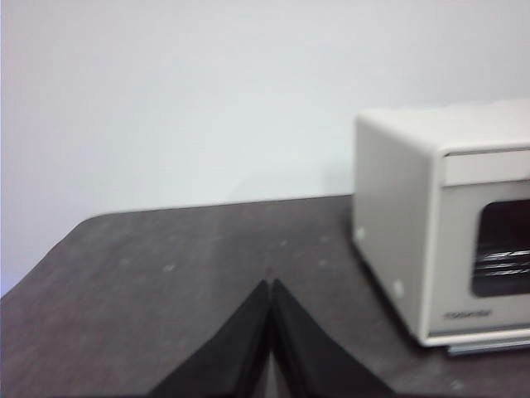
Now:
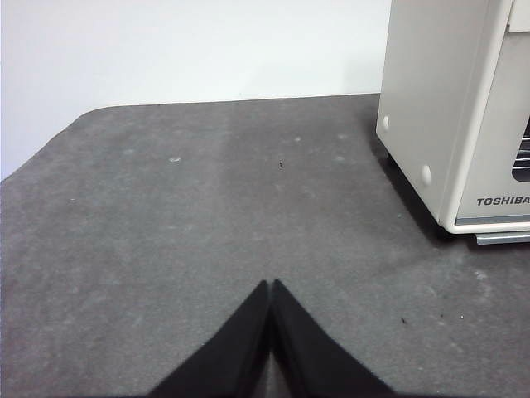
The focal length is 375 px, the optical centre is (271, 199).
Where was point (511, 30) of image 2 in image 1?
[446, 184]
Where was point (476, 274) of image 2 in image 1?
[453, 384]
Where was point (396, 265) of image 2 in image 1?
hidden
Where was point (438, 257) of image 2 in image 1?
[417, 368]
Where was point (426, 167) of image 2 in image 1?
[398, 282]
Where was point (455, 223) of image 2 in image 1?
[428, 336]
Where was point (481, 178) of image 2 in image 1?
[444, 297]
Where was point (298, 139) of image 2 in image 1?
[284, 243]
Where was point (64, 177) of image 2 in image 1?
[63, 290]
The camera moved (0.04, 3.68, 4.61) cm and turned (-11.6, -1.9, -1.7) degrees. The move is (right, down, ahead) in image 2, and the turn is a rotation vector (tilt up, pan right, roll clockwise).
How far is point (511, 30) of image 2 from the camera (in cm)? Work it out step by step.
In image 1: (446, 184)
Lens distortion: small
Without the rotation = (446, 184) rotated by (11.6, 1.9, 1.7) degrees = (468, 111)
Parallax in y = 111 − 30 = 81 px
Pixels from centre = 111 − 199 = -88 px
Depth = (focal length × move down − pixels from centre × move ahead) / parallax = (375 × 3.68 − (-88) × 4.61) / 81 = (1380 − (-405.68)) / 81 = 1785.68 / 81 = 22.0 cm
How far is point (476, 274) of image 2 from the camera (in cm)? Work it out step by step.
In image 1: (453, 384)
Lens distortion: small
Without the rotation = (453, 384) rotated by (11.6, 1.9, 1.7) degrees = (450, 304)
Parallax in y = 304 − 274 = 30 px
Pixels from centre = 304 − 199 = 105 px
Depth = (focal length × move down − pixels from centre × move ahead) / parallax = (375 × 3.68 − 105 × 4.61) / 30 = (1380 − 484.05) / 30 = 895.95 / 30 = 29.9 cm
